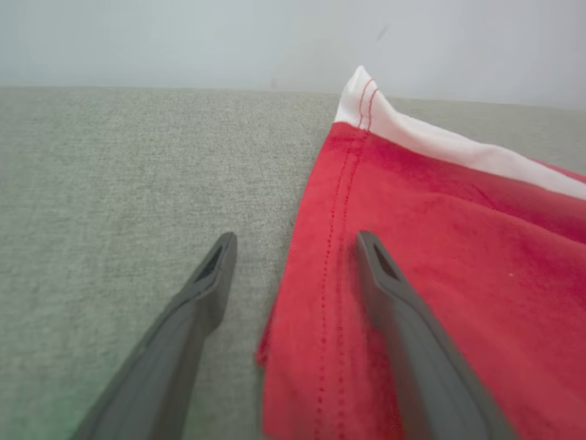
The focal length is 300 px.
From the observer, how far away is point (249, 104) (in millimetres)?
168

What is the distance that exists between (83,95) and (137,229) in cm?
9.8

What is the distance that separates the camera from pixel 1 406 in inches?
2.56

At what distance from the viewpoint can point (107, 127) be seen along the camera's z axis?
0.443 feet

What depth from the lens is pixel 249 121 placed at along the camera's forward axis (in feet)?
0.516

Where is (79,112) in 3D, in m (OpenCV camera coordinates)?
(-0.100, -0.051, 0.139)

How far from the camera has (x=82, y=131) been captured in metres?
0.130

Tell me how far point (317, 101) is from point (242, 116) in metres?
0.051

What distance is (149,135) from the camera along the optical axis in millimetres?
137

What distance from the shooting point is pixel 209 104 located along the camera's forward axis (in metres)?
0.161

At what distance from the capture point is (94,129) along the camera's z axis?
0.132m

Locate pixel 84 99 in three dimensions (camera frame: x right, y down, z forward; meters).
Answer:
(-0.104, -0.060, 0.147)

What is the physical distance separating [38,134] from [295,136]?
116 mm

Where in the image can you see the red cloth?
[450,256]
